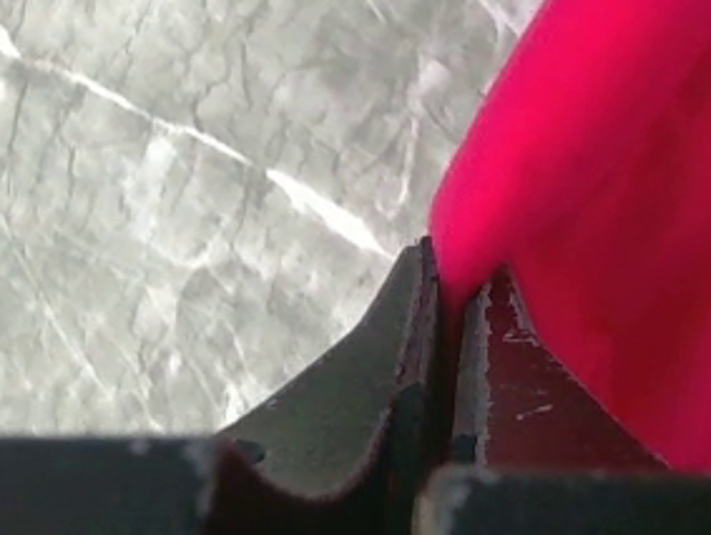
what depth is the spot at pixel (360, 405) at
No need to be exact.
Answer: 9 centimetres
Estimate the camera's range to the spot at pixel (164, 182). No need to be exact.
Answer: 25 centimetres
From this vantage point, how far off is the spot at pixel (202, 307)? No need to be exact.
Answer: 24 centimetres
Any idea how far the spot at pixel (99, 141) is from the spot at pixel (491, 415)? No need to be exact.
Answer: 19 centimetres
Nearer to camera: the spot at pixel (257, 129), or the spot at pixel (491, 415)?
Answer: the spot at pixel (491, 415)
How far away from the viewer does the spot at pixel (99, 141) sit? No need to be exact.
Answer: 25 centimetres
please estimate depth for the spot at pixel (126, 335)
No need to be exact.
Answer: 25 centimetres
